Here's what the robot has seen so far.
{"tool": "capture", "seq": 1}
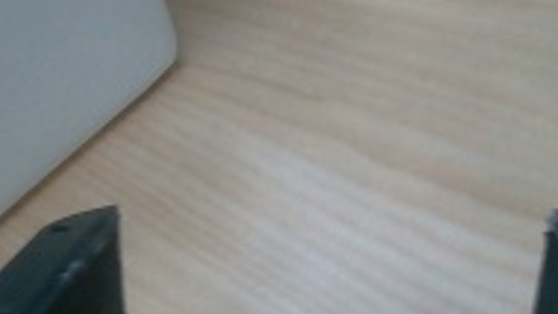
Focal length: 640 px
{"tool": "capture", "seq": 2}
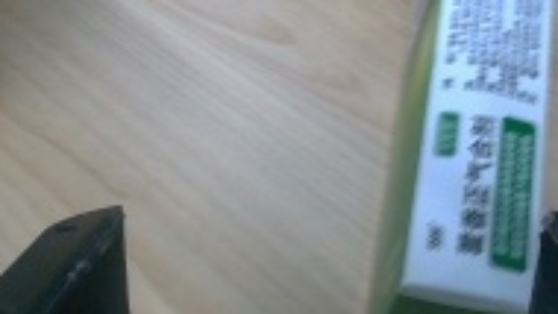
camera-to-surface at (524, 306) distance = 129 millimetres
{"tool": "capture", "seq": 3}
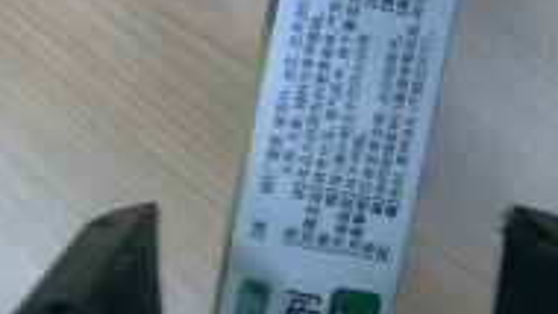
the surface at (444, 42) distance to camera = 102 millimetres
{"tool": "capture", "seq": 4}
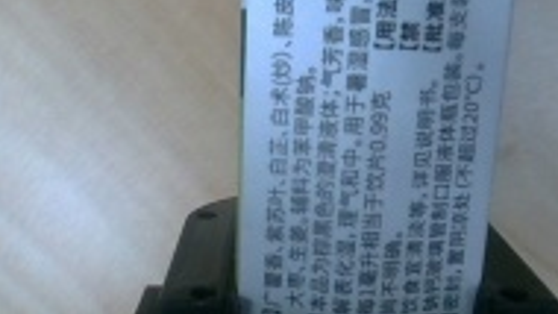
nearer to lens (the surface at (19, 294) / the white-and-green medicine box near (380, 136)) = The white-and-green medicine box near (380, 136)
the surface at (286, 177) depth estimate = 73 millimetres
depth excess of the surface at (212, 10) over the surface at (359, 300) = 92 millimetres
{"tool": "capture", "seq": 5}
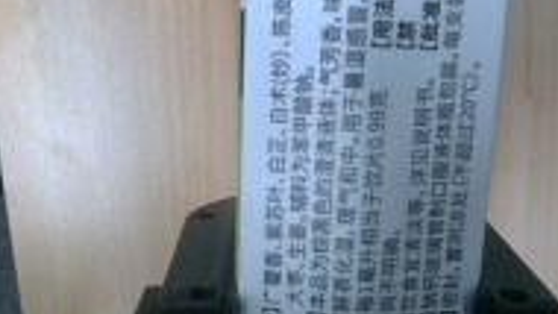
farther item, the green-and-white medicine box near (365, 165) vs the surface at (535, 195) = The surface at (535, 195)
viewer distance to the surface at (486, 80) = 72 millimetres
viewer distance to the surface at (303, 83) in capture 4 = 71 millimetres
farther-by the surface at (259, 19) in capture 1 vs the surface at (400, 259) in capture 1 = 105 millimetres
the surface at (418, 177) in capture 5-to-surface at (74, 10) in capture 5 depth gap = 224 millimetres
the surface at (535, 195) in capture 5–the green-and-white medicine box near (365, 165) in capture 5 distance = 276 millimetres
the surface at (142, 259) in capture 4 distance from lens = 176 millimetres
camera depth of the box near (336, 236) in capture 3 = 98 millimetres
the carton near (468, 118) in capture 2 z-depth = 147 millimetres
